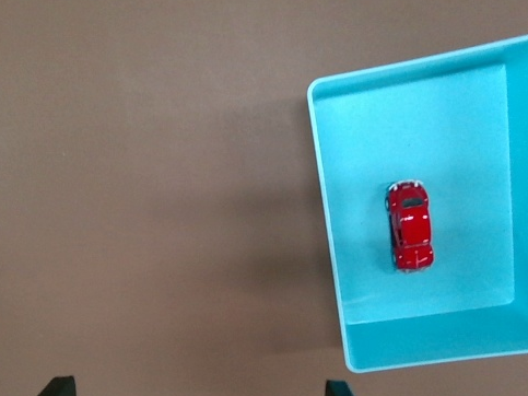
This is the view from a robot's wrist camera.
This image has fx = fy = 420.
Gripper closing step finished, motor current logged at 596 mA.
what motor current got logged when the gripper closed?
596 mA
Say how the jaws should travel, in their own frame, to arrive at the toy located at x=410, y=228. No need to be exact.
Travel 0.22 m right, 0.03 m up and 0.33 m forward.
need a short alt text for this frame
Top-down view of a red toy car in a light blue tray on a brown surface.
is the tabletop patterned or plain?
It's plain, with just some soft darker shadows across it.
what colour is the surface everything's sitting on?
The surface is brown.
